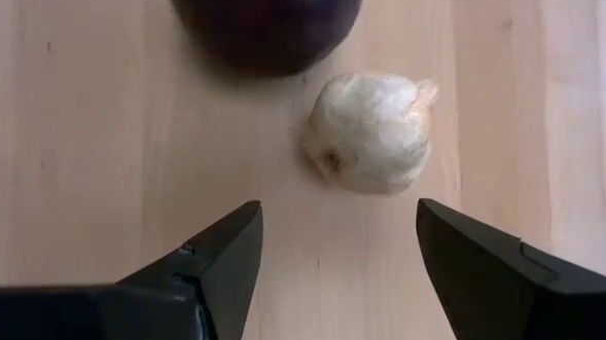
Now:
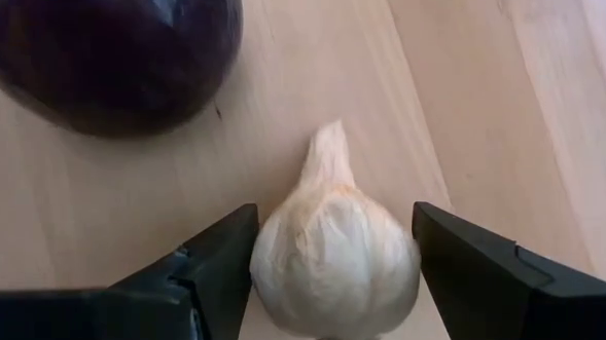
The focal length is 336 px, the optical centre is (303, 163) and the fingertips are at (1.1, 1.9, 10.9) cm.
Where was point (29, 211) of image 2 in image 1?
[135, 117]
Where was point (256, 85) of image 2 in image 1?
[339, 68]
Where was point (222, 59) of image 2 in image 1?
[339, 38]
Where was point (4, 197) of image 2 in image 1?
[119, 99]
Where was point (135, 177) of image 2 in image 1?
[225, 113]
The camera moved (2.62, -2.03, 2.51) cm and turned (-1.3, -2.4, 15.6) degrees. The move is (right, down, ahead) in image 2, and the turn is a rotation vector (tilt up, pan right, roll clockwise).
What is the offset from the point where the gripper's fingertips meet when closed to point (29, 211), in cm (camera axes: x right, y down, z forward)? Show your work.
Match in image 1: (135, 117)
Lens distortion: small
With the camera's turn undone = (135, 117) rotated by (1.3, 2.4, -15.6) degrees = (145, 155)
Disparity in x = 145 - 29 = 116 px
Pixels from centre = 145 - 303 = -158 px
Depth = (focal length * move right - pixels from centre * move ahead) / disparity = (336 * 2.62 - (-158) * 2.51) / 116 = (880.32 - (-396.58)) / 116 = 1276.9 / 116 = 11.0 cm
Right of the camera = (x - centre x) * depth / focal length = (29 - 303) * 11.0 / 336 = -9.0 cm
Down from the camera = (y - centre y) * depth / focal length = (211 - 163) * 11.0 / 336 = 1.6 cm
Offset = (right, down, depth) - fingertips = (-9.0, 1.6, 11.0) - (1.1, 1.9, 10.9) = (-10.1, -0.3, 0.1) cm
Would the fingertips close on that exact spot? no
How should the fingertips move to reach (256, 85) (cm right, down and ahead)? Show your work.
Match in image 1: (339, 68)
Lens distortion: small
With the camera's turn undone = (339, 68) rotated by (1.3, 2.4, -15.6) degrees = (325, 51)
Disparity in x = 325 - 256 = 69 px
Pixels from centre = 325 - 303 = 22 px
Depth = (focal length * move right - pixels from centre * move ahead) / disparity = (336 * 2.62 - 22 * 2.51) / 69 = (880.32 - 55.22) / 69 = 825.1 / 69 = 12.0 cm
Right of the camera = (x - centre x) * depth / focal length = (256 - 303) * 12.0 / 336 = -1.7 cm
Down from the camera = (y - centre y) * depth / focal length = (85 - 163) * 12.0 / 336 = -2.8 cm
Offset = (right, down, depth) - fingertips = (-1.7, -2.8, 12.0) - (1.1, 1.9, 10.9) = (-2.8, -4.7, 1.1) cm
Would the fingertips close on that exact spot? no
